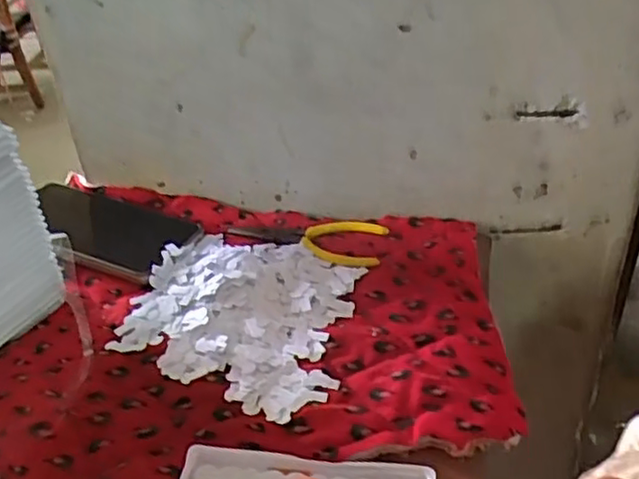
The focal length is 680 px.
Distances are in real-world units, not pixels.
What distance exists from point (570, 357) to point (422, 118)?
25.2 cm

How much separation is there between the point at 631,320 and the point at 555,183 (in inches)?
42.19

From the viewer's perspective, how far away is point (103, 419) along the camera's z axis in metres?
0.394

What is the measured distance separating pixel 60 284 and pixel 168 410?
0.476ft

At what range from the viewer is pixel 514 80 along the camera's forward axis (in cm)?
45.3

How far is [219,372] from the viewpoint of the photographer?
41.5 cm

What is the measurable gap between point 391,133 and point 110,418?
0.889 ft

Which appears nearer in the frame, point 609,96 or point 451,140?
point 609,96

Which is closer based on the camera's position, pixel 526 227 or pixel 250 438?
pixel 250 438

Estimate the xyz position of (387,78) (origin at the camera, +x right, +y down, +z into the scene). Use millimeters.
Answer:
(47, -112, 474)

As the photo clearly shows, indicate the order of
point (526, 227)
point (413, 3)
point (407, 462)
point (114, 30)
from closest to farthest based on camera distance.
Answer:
point (407, 462) < point (413, 3) < point (114, 30) < point (526, 227)

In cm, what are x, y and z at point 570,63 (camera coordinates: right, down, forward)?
(16.1, -11.4, 43.9)

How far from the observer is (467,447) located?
1.196 ft

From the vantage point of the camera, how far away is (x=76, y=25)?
1.589 ft

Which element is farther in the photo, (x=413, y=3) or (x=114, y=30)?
(x=114, y=30)

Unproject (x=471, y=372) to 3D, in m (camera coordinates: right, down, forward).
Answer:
(0.089, 0.078, 0.400)

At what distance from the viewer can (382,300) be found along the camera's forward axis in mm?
469

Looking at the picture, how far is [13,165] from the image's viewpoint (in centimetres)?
43.6

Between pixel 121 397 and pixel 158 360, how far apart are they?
1.37 inches

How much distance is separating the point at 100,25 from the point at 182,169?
0.421 feet

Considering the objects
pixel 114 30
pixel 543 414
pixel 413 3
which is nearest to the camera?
pixel 413 3

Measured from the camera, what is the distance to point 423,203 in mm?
531

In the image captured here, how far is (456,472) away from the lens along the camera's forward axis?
35.6cm
